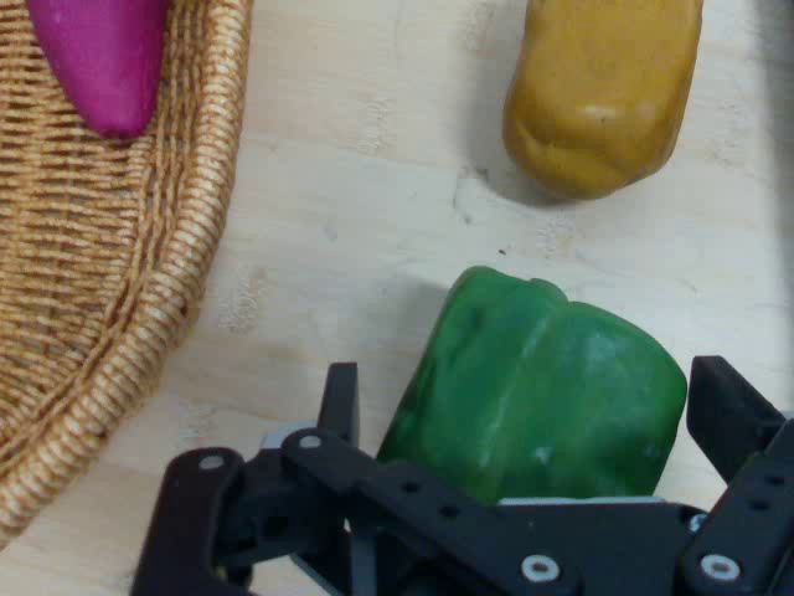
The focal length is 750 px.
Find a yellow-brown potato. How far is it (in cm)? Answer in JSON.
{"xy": [597, 99], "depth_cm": 21.5}
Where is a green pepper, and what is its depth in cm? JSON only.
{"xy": [539, 396], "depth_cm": 16.8}
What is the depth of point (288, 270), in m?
0.251
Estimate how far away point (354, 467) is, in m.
0.127
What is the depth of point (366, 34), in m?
0.280
